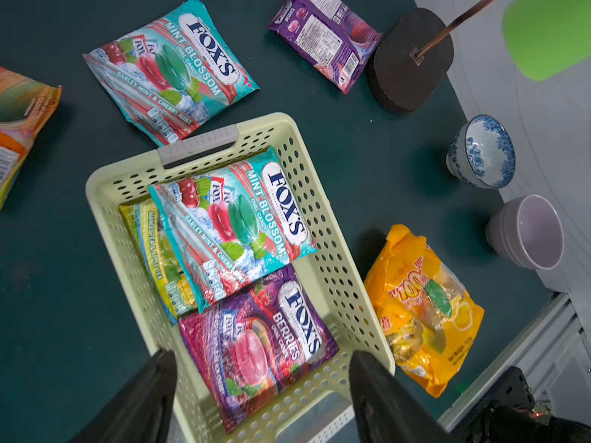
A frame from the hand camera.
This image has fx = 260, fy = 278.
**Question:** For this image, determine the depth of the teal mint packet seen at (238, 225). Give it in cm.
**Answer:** 27.5 centimetres.

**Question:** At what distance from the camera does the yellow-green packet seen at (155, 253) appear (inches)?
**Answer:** 10.5 inches.

